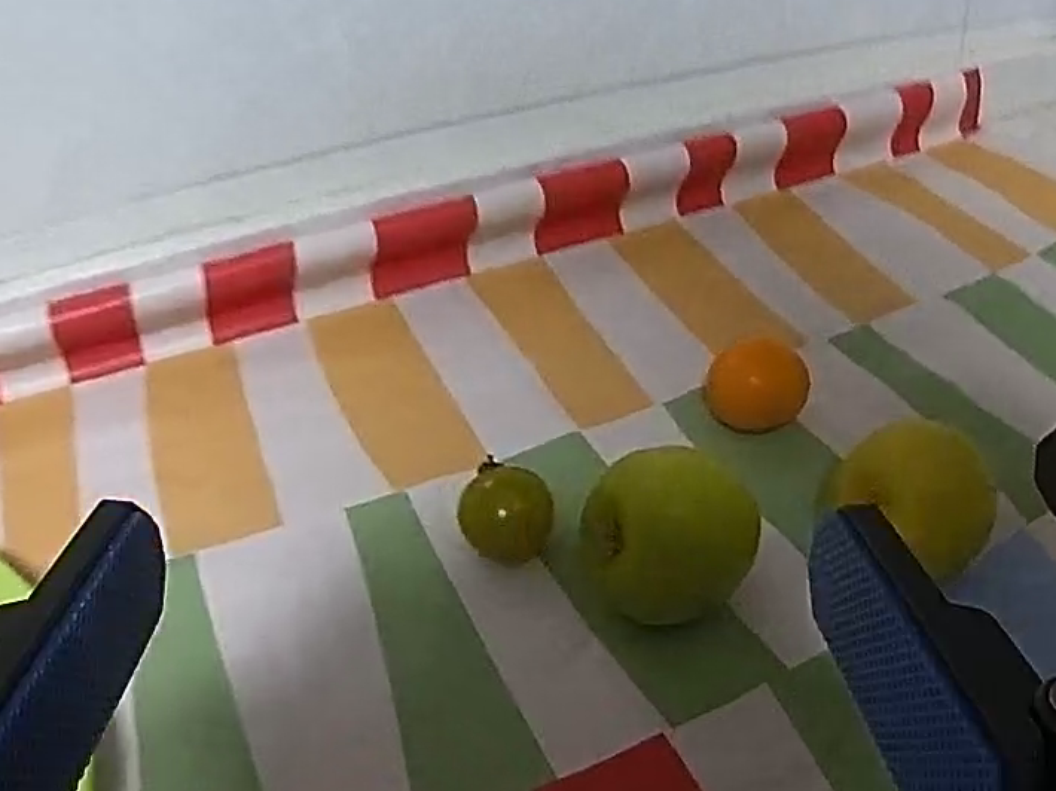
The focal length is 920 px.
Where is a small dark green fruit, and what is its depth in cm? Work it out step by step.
Position in the image: (506, 513)
Endpoints: (458, 498), (552, 529)
Span in the image = √((552 − 458)² + (529 − 498)²) = 99 px
Actual span ≈ 2.9 cm
Depth = focal length × actual span / span in the image = 920 × 2.9 / 99 = 26.9 cm
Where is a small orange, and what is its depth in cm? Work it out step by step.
Position in the image: (754, 382)
Endpoints: (757, 336), (757, 433)
Span in the image = 433 − 336 = 97 px
Actual span ≈ 3.3 cm
Depth = focal length × actual span / span in the image = 920 × 3.3 / 97 = 31.3 cm
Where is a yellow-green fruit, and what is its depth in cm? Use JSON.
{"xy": [915, 494], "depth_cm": 22.4}
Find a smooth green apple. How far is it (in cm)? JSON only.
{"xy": [670, 536], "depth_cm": 22.2}
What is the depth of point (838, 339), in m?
0.347
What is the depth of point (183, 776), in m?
0.203
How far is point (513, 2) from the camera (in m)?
0.375
